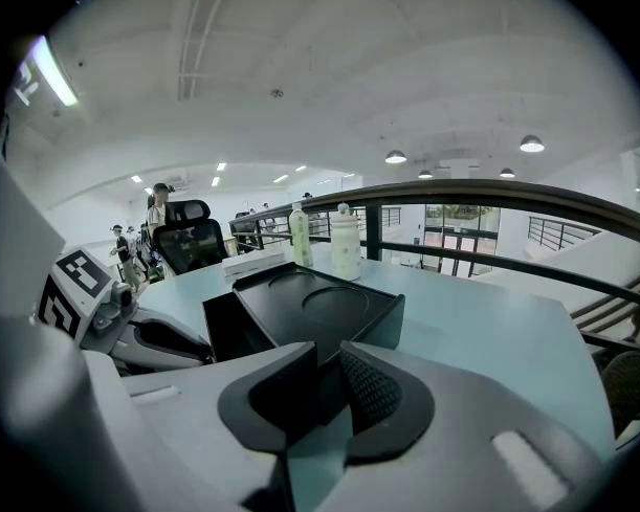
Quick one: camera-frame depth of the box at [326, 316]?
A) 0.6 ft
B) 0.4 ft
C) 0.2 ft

A

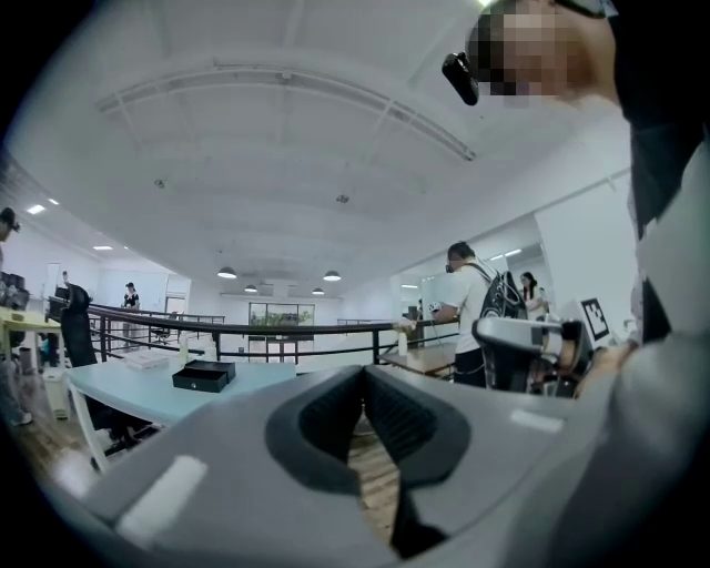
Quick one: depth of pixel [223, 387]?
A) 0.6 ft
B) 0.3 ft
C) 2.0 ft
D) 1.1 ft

C

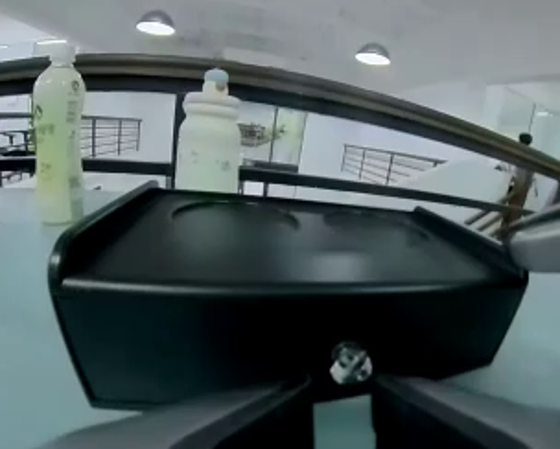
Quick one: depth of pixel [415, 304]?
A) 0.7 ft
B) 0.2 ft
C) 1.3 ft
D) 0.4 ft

D

